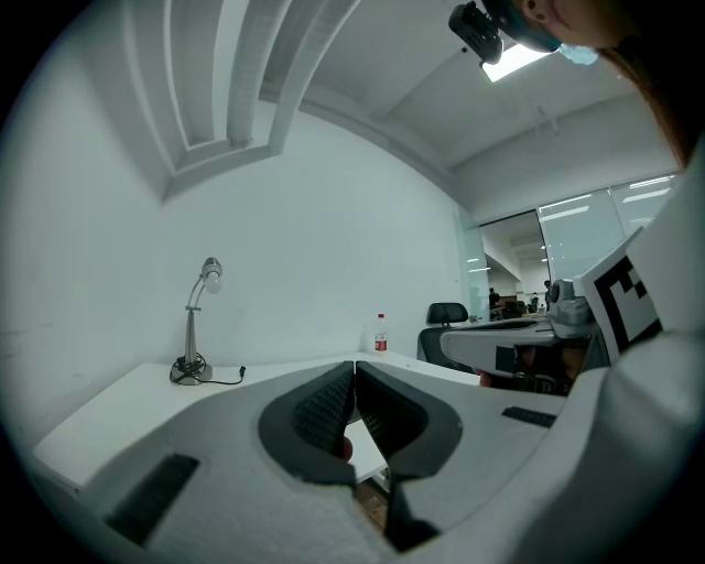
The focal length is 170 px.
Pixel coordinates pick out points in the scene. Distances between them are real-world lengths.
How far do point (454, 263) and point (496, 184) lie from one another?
169.8 centimetres

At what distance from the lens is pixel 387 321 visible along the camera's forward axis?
1.029 meters

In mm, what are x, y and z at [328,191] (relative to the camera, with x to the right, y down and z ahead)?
(-147, -539, 916)

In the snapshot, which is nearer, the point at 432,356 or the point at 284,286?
the point at 284,286

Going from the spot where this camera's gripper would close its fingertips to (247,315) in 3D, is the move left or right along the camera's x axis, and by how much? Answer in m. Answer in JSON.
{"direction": "left", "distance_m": 0.466}

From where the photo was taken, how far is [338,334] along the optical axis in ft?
2.793

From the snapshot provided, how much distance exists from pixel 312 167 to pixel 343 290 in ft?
2.485

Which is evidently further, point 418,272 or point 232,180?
point 418,272

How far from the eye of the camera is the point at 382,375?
0.268 ft

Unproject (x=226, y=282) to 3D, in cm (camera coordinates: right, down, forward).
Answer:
(-54.2, 0.6, 61.0)

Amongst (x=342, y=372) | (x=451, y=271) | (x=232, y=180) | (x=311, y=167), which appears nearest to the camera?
(x=342, y=372)

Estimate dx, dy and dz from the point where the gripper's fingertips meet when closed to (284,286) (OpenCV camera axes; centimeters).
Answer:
(-32.7, -2.7, 63.0)

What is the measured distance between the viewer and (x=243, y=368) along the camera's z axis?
523 mm

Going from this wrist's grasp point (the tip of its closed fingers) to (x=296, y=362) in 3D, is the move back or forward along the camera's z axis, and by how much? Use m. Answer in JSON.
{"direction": "forward", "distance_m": 0.583}

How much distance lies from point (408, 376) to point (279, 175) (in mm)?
1024

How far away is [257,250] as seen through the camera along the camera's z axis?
69.0 cm

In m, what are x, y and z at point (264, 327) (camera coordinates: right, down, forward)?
(-0.392, 0.207, 0.673)

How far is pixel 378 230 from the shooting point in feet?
3.533

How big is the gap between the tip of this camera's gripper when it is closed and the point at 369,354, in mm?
831

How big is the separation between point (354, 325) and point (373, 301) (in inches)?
7.67

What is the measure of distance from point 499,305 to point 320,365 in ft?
12.880

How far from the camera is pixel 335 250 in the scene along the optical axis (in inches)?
35.31

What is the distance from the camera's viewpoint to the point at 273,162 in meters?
0.756

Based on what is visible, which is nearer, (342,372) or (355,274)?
(342,372)

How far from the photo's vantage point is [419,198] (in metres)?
1.398

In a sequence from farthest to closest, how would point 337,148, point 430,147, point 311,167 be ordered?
1. point 430,147
2. point 337,148
3. point 311,167

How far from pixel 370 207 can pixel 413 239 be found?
445 millimetres
